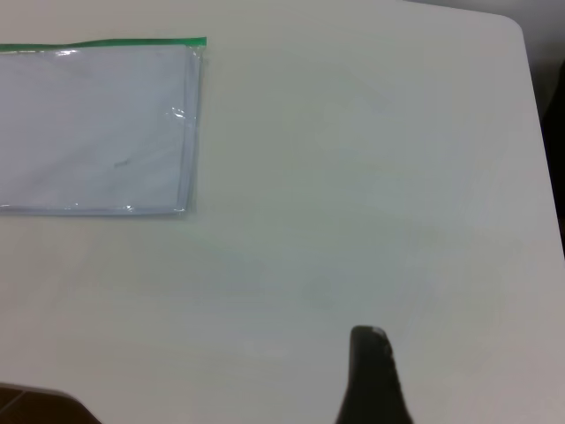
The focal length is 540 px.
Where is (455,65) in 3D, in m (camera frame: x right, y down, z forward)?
(0.213, -0.180, 0.646)

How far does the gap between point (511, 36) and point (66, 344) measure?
24.37 inches

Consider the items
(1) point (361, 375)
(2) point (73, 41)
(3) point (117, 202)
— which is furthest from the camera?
(2) point (73, 41)

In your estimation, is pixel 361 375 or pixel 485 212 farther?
pixel 485 212

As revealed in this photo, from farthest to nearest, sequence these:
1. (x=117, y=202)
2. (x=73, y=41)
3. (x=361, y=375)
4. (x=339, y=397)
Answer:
1. (x=73, y=41)
2. (x=117, y=202)
3. (x=339, y=397)
4. (x=361, y=375)

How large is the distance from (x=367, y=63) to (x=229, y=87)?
167 mm

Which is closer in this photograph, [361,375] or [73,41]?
[361,375]

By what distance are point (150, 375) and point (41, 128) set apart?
0.29 m

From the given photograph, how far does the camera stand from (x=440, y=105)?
2.009 ft

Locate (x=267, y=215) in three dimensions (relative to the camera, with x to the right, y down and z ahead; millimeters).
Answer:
(-9, -1, 524)

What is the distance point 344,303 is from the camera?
0.48m

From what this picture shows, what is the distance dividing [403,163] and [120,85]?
1.048 ft

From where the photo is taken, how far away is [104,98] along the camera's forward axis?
58.3 cm

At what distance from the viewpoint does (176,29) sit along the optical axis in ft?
2.10

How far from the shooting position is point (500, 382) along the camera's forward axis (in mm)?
461

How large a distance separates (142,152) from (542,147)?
0.43 meters

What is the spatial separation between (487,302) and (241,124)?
30.4cm

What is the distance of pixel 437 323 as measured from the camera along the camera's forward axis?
482 mm

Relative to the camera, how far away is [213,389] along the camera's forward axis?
1.440 feet

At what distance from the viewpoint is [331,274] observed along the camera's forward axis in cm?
49.8

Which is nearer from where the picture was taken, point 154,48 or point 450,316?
point 450,316

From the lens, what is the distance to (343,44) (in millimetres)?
649

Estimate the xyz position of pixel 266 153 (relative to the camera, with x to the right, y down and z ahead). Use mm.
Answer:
(-12, -66, 561)
